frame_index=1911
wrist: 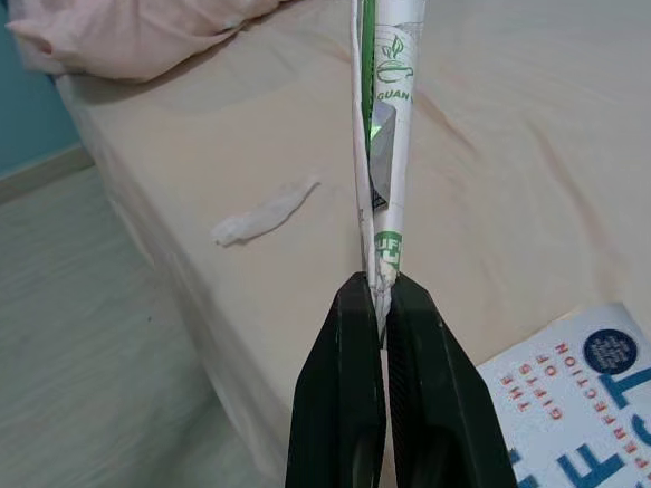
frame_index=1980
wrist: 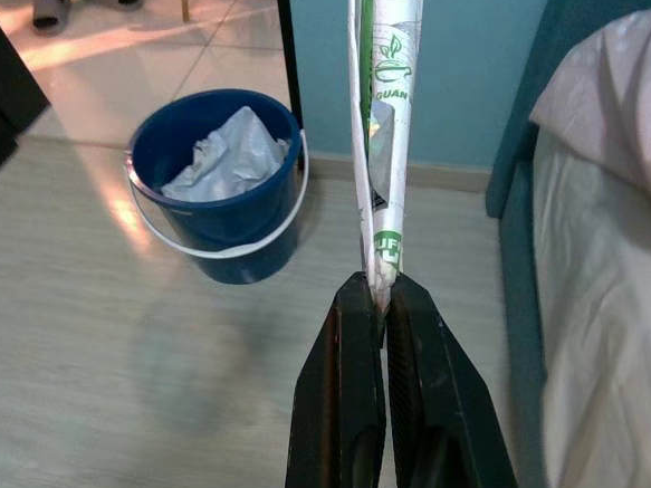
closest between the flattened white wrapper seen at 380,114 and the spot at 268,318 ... The flattened white wrapper seen at 380,114.
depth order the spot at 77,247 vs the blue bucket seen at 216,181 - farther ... The spot at 77,247.
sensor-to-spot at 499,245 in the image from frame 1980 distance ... 98 cm.
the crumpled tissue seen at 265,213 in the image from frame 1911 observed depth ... 48 cm.
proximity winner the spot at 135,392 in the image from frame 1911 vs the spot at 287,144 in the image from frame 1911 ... The spot at 287,144 in the image from frame 1911.
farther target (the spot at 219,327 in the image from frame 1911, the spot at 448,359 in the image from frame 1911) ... The spot at 219,327 in the image from frame 1911.
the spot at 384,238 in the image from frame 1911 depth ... 9 cm.
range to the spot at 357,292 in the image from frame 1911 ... 9 cm.
